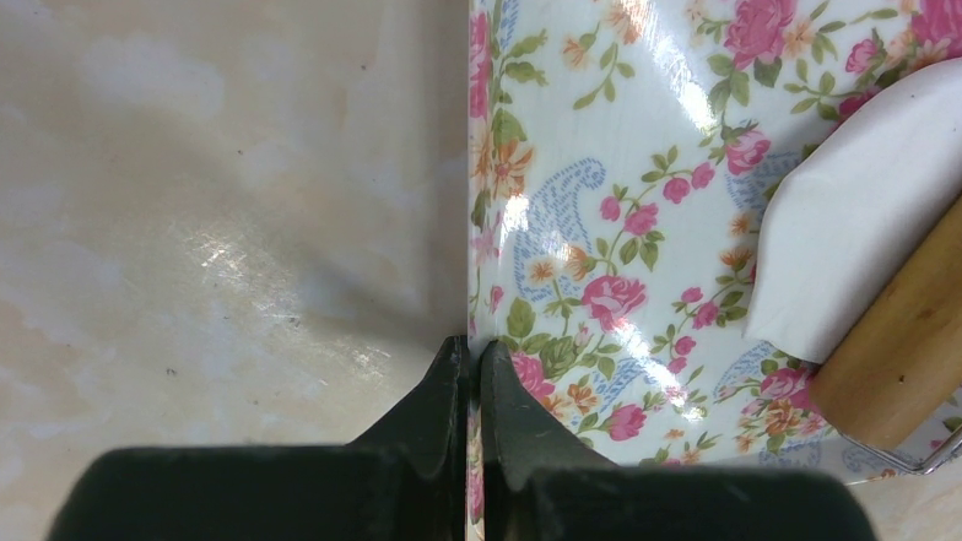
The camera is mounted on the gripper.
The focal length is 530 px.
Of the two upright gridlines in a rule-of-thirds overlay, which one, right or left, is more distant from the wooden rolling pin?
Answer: left
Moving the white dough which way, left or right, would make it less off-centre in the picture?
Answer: left
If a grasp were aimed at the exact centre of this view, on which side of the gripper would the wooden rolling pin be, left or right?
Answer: right
